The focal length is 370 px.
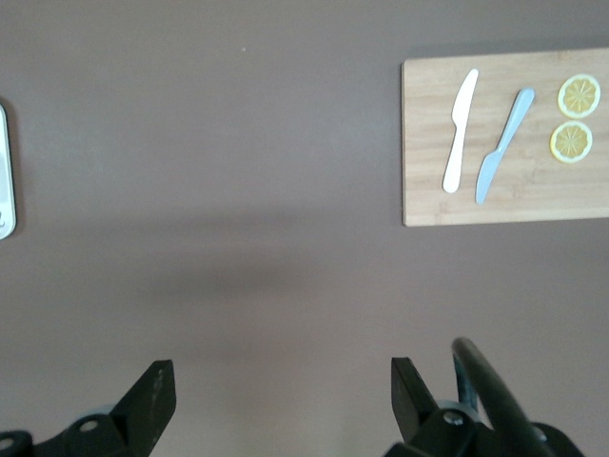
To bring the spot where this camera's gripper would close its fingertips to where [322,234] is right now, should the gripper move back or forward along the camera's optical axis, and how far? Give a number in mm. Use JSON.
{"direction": "forward", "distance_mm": 407}

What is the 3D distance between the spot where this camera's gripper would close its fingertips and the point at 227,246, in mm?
430

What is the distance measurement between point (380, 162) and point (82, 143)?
0.453 meters

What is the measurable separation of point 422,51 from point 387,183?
192mm

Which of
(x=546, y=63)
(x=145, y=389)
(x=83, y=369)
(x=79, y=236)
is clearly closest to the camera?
(x=145, y=389)

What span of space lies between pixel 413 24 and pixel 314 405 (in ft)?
2.006

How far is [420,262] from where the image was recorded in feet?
1.882

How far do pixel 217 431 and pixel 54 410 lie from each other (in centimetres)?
28.4

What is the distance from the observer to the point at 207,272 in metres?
0.585

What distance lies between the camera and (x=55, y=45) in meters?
0.535

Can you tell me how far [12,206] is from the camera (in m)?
0.570

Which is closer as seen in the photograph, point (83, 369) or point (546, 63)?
point (546, 63)

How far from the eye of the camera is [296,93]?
538 millimetres

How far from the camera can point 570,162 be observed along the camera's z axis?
0.535 m

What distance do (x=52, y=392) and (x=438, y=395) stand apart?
655 millimetres

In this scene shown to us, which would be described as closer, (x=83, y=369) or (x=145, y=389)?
(x=145, y=389)

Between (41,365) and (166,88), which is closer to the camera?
(166,88)

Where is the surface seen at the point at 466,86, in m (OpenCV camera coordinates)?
(0.228, -0.205, 0.520)

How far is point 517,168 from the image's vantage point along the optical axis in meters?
0.537

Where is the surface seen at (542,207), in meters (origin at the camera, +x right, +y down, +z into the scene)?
(0.353, -0.034, 0.547)

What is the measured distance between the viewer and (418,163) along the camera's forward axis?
21.19 inches

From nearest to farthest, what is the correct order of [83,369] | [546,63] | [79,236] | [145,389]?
[145,389], [546,63], [79,236], [83,369]

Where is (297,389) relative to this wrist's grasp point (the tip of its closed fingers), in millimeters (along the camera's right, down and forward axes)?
(-5, 208, 450)

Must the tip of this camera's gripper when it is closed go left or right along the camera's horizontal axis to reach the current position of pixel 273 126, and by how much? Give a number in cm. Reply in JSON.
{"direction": "left", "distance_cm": 3.8}

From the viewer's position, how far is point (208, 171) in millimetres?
559

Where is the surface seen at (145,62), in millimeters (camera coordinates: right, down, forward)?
(-237, -246, 536)

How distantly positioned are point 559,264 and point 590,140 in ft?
0.618
